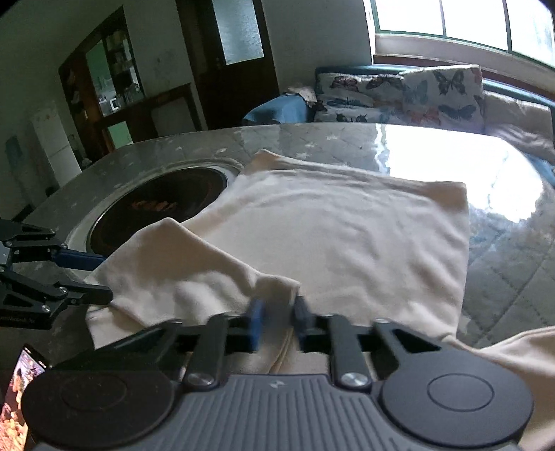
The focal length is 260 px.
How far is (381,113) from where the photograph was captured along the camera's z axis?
1407 millimetres

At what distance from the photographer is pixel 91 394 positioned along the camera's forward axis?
0.131ft

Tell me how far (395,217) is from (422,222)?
1.05 inches

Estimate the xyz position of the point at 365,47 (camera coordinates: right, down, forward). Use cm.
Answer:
(62.0, -128.0, 148.9)

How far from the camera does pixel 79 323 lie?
18.7 cm

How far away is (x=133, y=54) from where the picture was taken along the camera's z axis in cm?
214.5

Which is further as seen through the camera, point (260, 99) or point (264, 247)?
point (260, 99)

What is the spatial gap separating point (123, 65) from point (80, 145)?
184.4 cm

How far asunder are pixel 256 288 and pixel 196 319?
44 mm

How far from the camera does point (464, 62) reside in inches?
59.90

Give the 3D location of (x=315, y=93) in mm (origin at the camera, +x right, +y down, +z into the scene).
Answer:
(260, -917, 1648)

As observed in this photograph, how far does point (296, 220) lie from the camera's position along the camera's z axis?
24.9cm

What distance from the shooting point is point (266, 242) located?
0.232 meters

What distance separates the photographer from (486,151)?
1.101ft

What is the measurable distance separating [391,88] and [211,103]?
172.2cm

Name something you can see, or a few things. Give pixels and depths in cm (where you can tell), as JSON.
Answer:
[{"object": "round black hob", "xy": [160, 206], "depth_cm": 35.2}, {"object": "table", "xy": [453, 164], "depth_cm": 31.0}, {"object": "lit phone", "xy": [16, 394]}, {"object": "cream sweater", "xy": [347, 234], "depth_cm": 21.8}]

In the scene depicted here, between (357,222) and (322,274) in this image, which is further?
(357,222)
